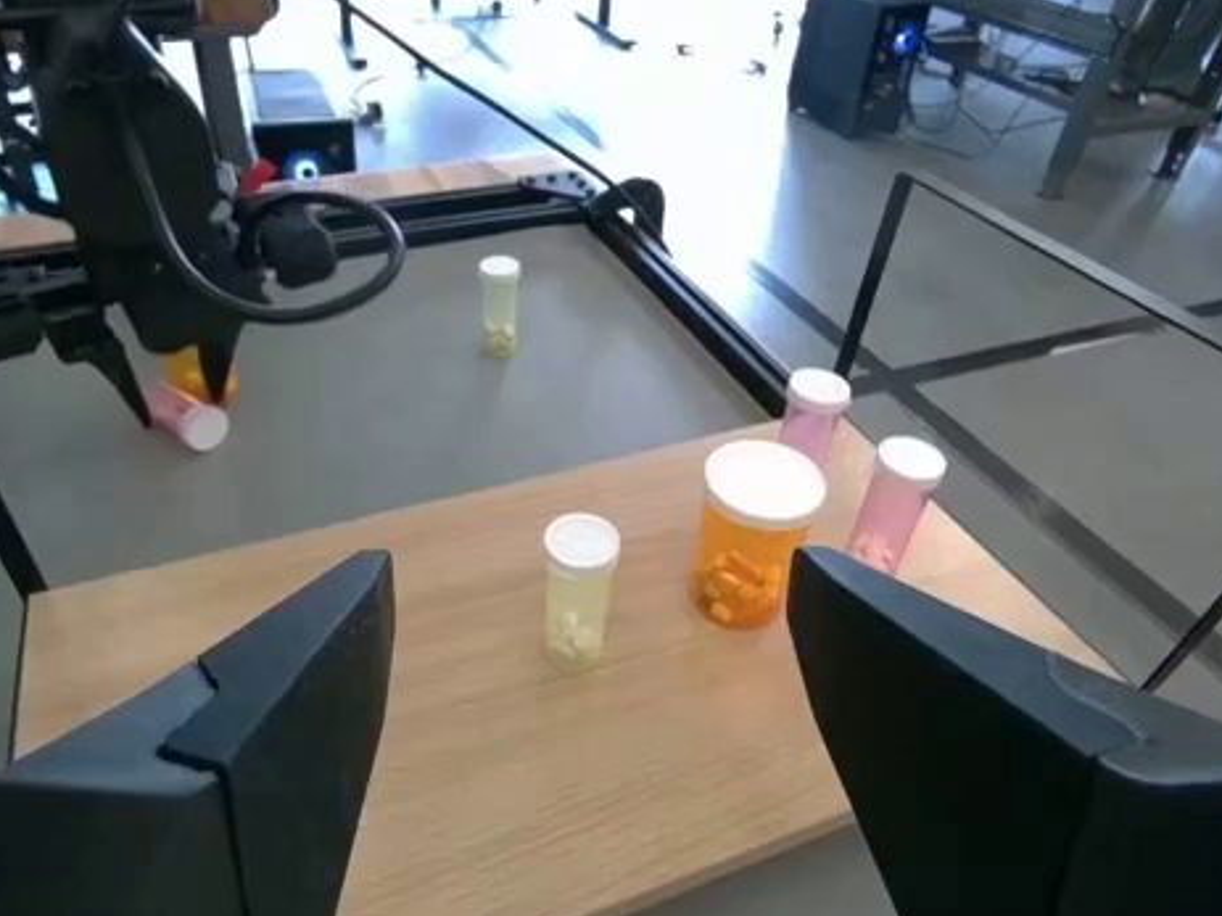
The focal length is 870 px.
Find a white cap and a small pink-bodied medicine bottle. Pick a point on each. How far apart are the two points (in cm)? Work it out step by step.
White cap: pixel (766, 489), depth ≈ 31.6 cm
Small pink-bodied medicine bottle: pixel (909, 471), depth ≈ 33.3 cm
Offset in the image plane ≈ 6.0 cm
Depth offset = 33.3 − 31.6 = 1.7 cm
Total distance = √(offset in the image plane² + depth offset²) = √(6.0² + 1.7²) = 6.2 cm
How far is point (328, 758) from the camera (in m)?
0.079
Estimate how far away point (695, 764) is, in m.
0.301
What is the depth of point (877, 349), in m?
2.182
